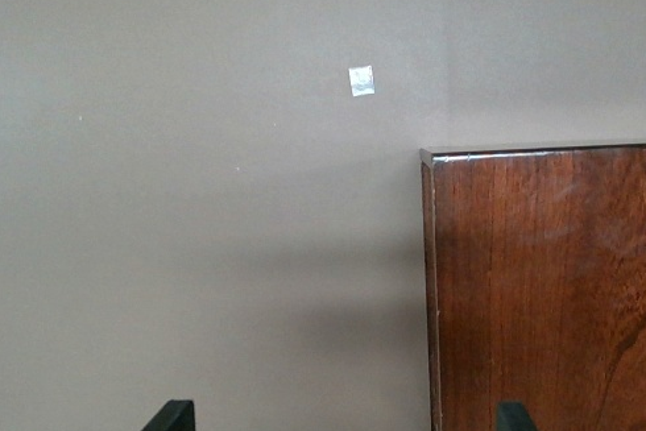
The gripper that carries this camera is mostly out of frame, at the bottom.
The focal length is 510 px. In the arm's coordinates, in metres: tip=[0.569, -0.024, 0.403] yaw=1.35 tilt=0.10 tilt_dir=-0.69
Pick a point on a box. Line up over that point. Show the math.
Box: at (611, 334)
Where the gripper would land: (385, 211)
Offset right in the image ≈ 0.167 m
Offset up in the image ≈ -0.058 m
Image right, in the arm's axes = (cos(yaw), sin(yaw)) = (cos(1.35), sin(1.35)) = (0.219, 0.976)
Image up, in the arm's axes = (-sin(yaw), cos(yaw)) = (-0.976, 0.219)
Move = offset right × image right + offset up × image up = 0.167 × (0.219, 0.976) + (-0.058) × (-0.976, 0.219) = (0.093, 0.150) m
Target = tip + move = (0.569, -0.024) + (0.093, 0.150) = (0.662, 0.126) m
Distance to move = √(0.093² + 0.150²) = 0.176 m
Lined up already (within 0.02 m)? 0.176 ≥ 0.02, so no
